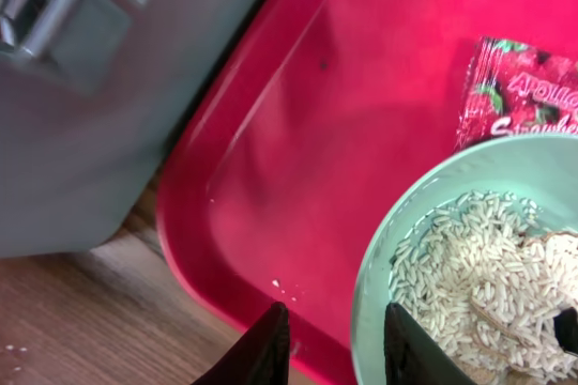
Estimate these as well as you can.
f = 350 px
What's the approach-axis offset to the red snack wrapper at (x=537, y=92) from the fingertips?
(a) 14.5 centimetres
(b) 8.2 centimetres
b
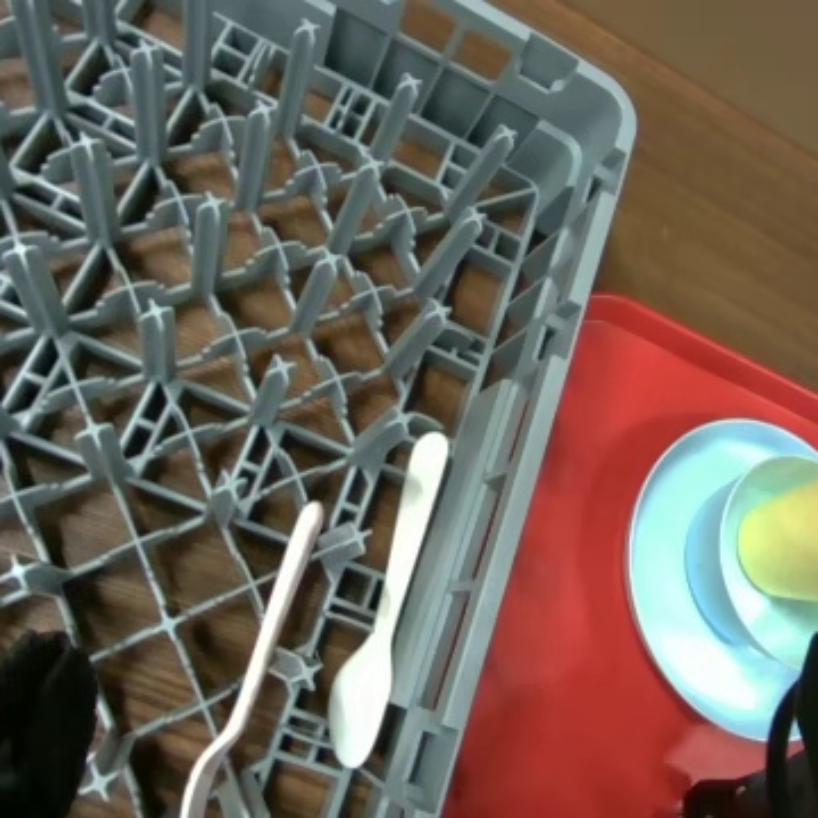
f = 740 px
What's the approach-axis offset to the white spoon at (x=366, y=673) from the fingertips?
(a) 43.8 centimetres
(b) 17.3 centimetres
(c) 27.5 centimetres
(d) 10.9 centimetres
b
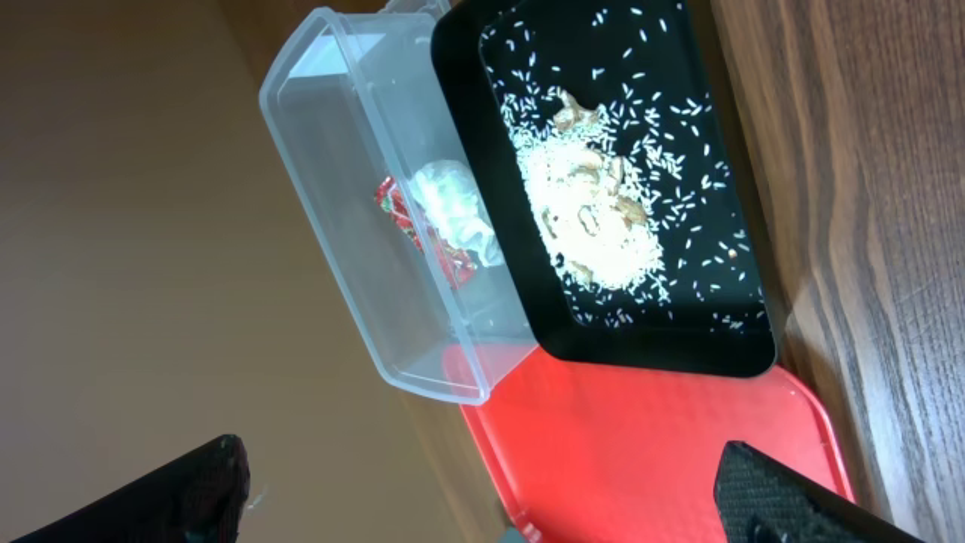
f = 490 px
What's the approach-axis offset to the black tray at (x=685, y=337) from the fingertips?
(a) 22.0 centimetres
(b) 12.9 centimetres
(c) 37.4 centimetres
a
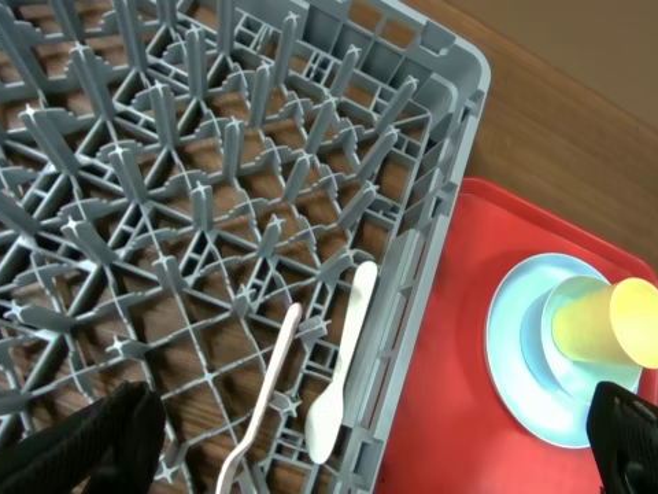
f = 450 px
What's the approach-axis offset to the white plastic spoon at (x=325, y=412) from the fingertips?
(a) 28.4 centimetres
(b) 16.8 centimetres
b
